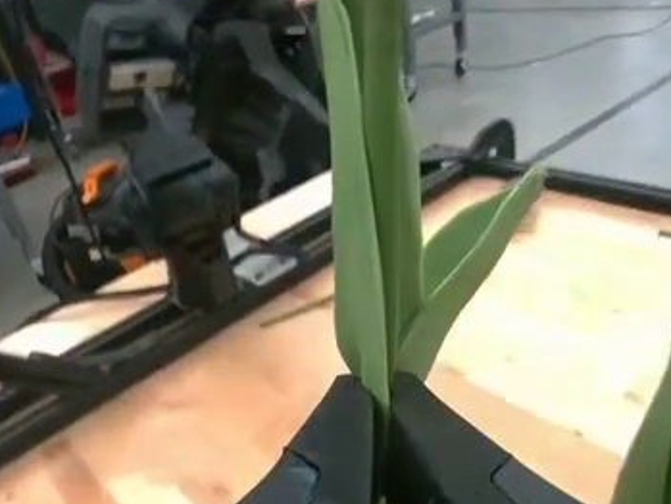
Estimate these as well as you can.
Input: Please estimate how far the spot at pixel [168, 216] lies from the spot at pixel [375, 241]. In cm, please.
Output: 42.0 centimetres
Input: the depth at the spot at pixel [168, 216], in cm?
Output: 49.6 centimetres
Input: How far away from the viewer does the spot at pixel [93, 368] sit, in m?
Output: 0.497 metres
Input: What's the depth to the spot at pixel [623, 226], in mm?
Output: 611 millimetres
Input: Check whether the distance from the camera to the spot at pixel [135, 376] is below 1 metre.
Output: yes
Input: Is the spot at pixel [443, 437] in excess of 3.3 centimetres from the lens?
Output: yes
